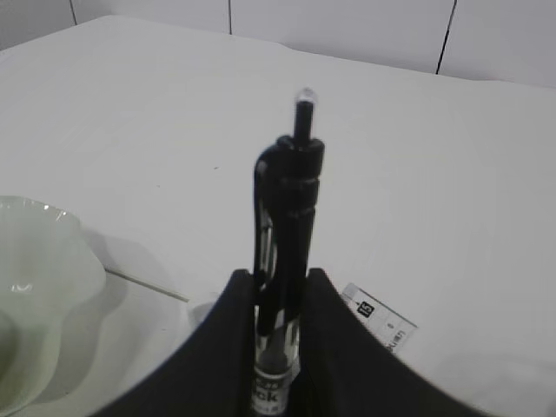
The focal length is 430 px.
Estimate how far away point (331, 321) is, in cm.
8.8
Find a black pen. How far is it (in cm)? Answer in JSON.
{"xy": [294, 191], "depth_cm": 10.0}
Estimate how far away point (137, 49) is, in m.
0.767
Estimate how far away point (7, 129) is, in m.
0.526
